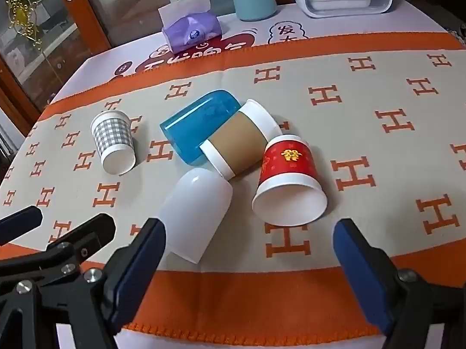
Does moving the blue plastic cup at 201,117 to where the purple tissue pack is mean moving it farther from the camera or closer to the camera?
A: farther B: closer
A
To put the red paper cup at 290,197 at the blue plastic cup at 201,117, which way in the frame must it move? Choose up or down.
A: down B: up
B
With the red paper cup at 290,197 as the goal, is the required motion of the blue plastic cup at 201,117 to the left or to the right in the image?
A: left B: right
B
